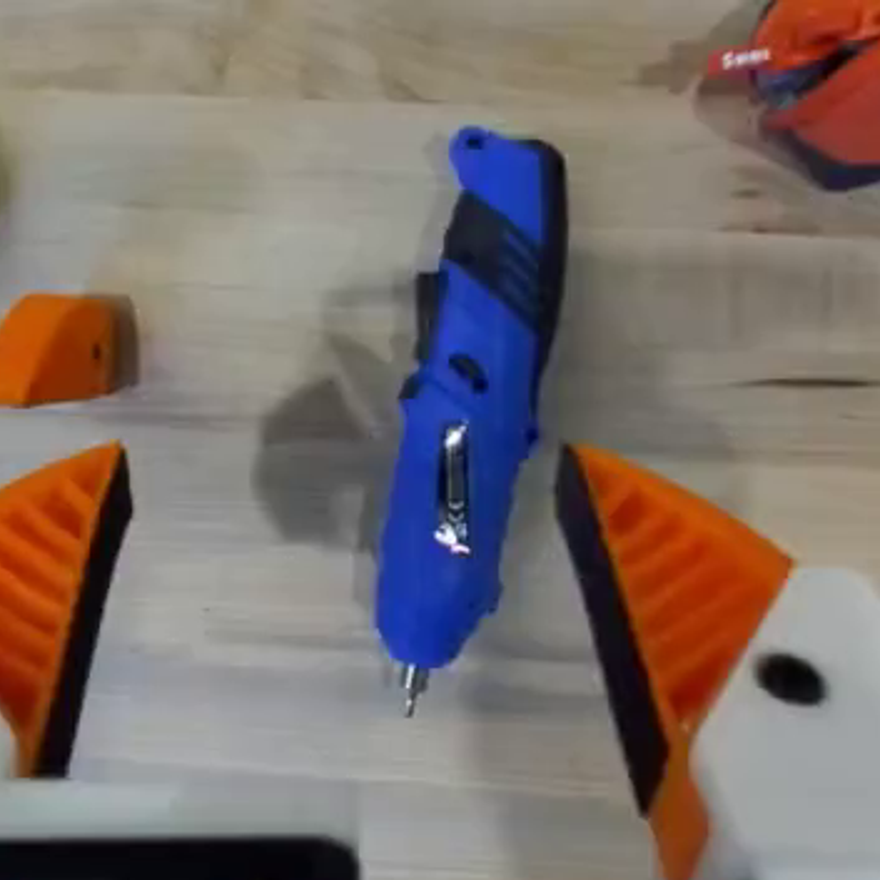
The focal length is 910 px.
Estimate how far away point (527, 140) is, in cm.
33.3
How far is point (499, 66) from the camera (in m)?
0.362
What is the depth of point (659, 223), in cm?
36.5
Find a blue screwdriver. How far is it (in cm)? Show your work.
Position in the image: (492, 290)
Endpoints: (422, 691), (514, 140)
Size in the image = √((514 − 422)² + (691 − 140)²) = 559 px
True size ≈ 21.8 cm
Depth = focal length × true size ÷ size in the image = 910 × 21.8 ÷ 559 = 35.5 cm
